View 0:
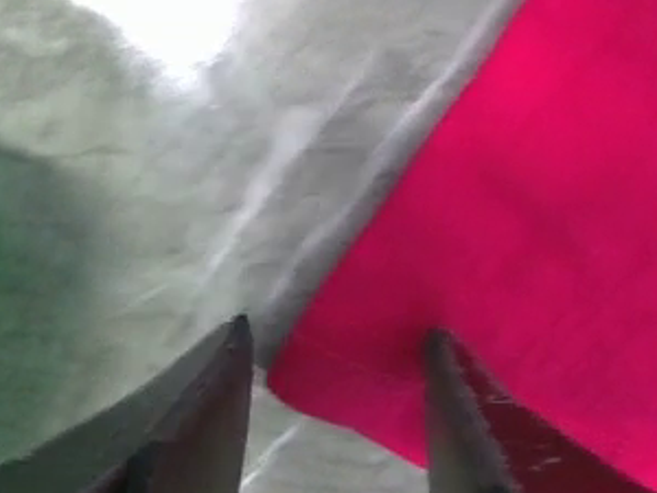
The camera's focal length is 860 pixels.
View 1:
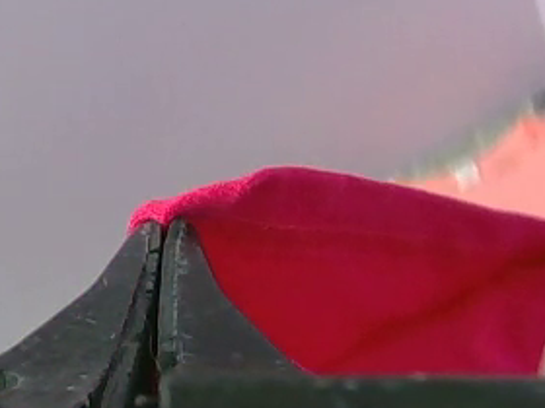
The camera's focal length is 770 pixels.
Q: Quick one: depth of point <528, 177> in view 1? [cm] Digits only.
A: 76.2
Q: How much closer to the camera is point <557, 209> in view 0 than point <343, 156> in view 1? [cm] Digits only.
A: 70.7
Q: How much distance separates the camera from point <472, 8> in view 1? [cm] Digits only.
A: 75.4
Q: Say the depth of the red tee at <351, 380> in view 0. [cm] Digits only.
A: 15.6
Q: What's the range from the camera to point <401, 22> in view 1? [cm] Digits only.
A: 74.1
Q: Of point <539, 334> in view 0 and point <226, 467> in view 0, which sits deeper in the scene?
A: point <539, 334> in view 0
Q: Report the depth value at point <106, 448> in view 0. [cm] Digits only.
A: 9.1
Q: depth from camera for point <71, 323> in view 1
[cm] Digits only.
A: 9.3
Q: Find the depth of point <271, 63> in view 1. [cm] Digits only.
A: 73.0
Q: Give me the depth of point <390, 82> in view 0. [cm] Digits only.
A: 12.9
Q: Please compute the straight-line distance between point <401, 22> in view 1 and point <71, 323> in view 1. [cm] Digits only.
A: 69.1
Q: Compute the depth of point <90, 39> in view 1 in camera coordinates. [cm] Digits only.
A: 65.5
